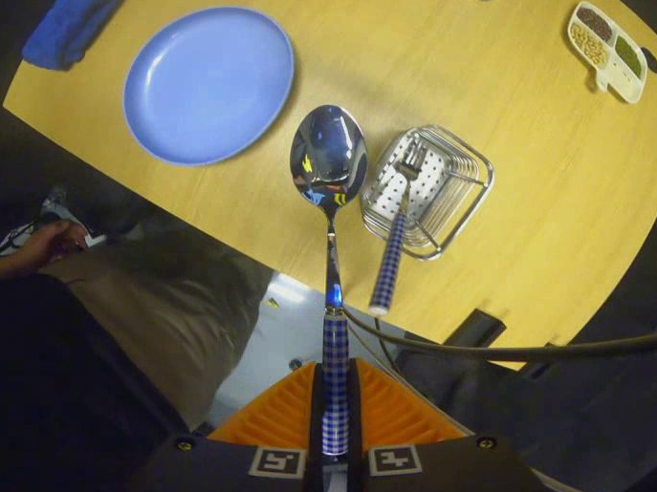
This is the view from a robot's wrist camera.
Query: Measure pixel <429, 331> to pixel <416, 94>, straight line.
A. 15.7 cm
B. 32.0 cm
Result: B
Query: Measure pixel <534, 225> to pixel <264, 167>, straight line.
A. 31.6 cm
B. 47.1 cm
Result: A
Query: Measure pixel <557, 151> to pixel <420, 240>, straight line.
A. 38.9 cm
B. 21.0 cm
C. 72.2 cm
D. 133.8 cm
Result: B
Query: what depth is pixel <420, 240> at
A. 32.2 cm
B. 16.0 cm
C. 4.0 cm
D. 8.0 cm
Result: A
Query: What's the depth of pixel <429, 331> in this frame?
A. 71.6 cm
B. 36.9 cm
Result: B
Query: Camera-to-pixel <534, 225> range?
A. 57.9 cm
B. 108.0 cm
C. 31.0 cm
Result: C
